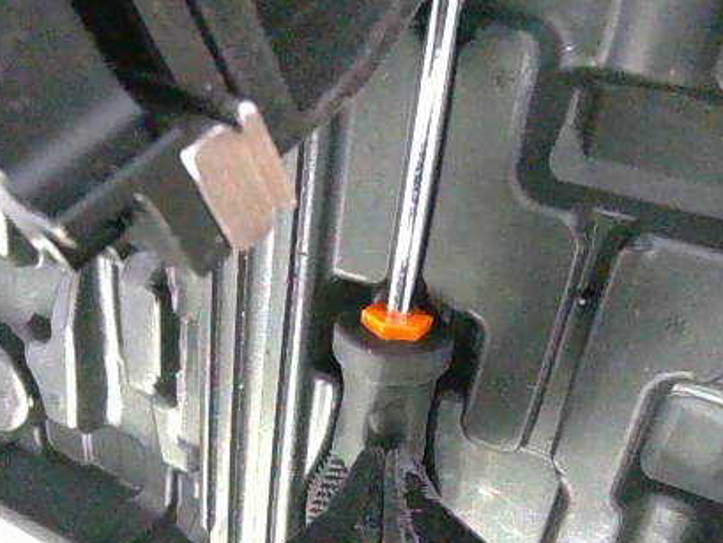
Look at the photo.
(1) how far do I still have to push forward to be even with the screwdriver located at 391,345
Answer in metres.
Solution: 0.006 m
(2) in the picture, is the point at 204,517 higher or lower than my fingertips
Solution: lower
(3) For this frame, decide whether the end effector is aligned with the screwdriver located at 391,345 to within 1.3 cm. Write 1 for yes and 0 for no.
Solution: 0
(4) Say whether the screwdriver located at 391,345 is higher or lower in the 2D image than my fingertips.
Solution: higher
